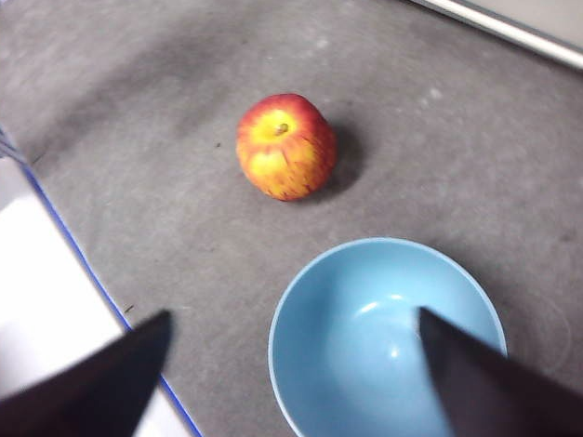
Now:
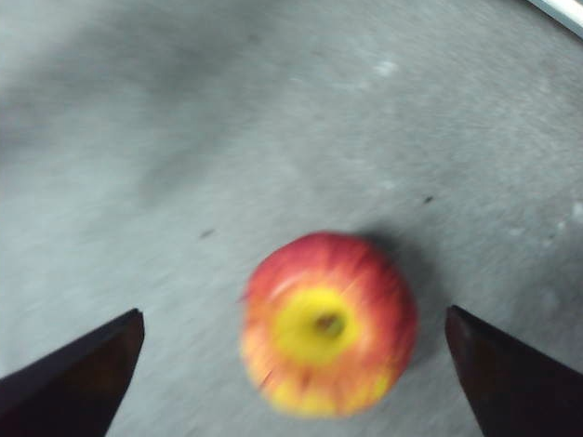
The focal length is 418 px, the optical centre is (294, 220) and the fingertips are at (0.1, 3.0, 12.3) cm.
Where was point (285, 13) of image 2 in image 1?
[263, 26]
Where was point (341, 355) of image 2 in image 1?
[286, 137]
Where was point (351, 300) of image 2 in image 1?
[290, 111]
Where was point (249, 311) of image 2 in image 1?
[239, 135]
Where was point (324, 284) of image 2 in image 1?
[276, 108]
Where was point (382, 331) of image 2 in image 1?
[307, 123]
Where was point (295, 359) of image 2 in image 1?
[262, 144]
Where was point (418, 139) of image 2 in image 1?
[342, 74]
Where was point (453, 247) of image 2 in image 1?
[364, 124]
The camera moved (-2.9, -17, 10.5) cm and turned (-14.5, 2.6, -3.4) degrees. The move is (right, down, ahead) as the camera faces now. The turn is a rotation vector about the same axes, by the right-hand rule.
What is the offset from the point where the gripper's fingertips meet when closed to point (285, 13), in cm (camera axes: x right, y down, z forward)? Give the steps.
Match in image 1: (263, 26)
Lens distortion: small
Corrected for the turn = (263, 26) rotated by (14.5, -2.6, 3.4) degrees = (254, -127)
Disparity in y = -127 − 13 = -140 px
Pixels from centre = -127 − 220 = -347 px
Depth = (focal length × move down − pixels from centre × move ahead) ÷ disparity = (418 × (-17) − (-347) × 10.5) ÷ (-140) = (-7106 − (-3643.5)) ÷ (-140) = -3462.5 ÷ (-140) = 24.7 cm
Right of the camera = (x − centre x) × depth ÷ focal length = (285 − 294) × 24.7 ÷ 418 = -0.5 cm
Down from the camera = (y − centre y) × depth ÷ focal length = (13 − 220) × 24.7 ÷ 418 = -12.2 cm
From the fingertips = (right, down, depth) − fingertips = (-0.5, -12.2, 24.7) − (0.1, 3.0, 12.3) = (-0.6, -15.2, 12.4) cm
Between the fingers? no
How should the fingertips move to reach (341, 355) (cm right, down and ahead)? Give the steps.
Match in image 1: (286, 137)
Lens distortion: small
Corrected for the turn = (286, 137) rotated by (14.5, -2.6, 3.4) degrees = (274, 17)
Disparity in y = 17 − 355 = -338 px
Pixels from centre = 17 − 220 = -203 px
Depth = (focal length × move down − pixels from centre × move ahead) ÷ disparity = (418 × (-17) − (-203) × 10.5) ÷ (-338) = (-7106 − (-2131.5)) ÷ (-338) = -4974.5 ÷ (-338) = 14.7 cm
Right of the camera = (x − centre x) × depth ÷ focal length = (341 − 294) × 14.7 ÷ 418 = 1.7 cm
Down from the camera = (y − centre y) × depth ÷ focal length = (355 − 220) × 14.7 ÷ 418 = 4.7 cm
From the fingertips = (right, down, depth) − fingertips = (1.7, 4.7, 14.7) − (0.1, 3.0, 12.3) = (1.6, 1.7, 2.4) cm
Between the fingers? no
